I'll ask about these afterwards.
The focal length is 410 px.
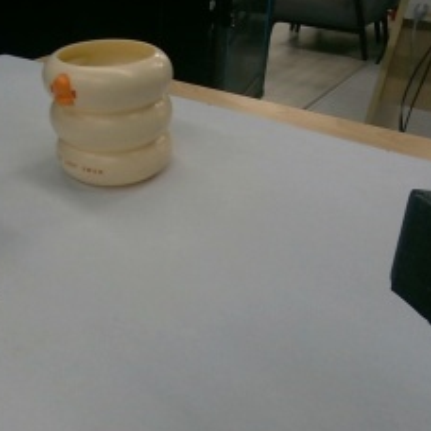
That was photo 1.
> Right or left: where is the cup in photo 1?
left
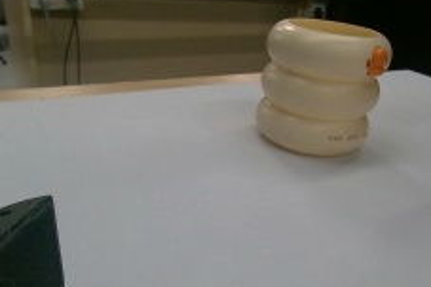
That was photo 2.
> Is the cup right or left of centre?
right
